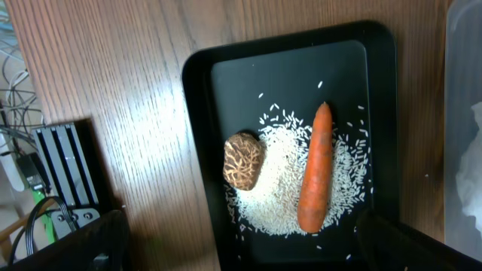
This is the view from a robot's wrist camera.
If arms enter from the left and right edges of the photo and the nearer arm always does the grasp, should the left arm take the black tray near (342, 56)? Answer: no
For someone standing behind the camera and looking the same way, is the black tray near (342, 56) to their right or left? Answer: right
